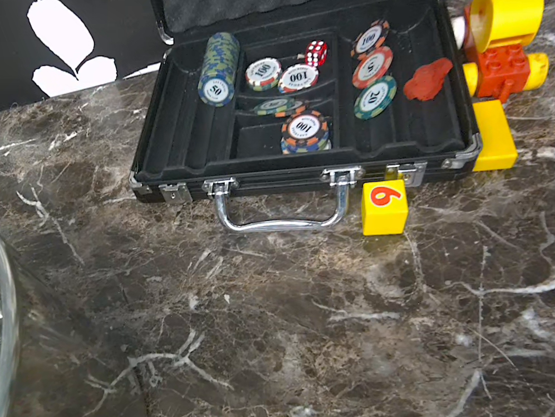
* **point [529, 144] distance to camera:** 349 millimetres
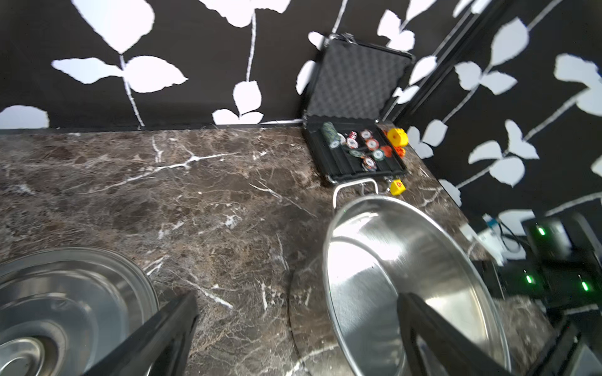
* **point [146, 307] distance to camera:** 303 millimetres
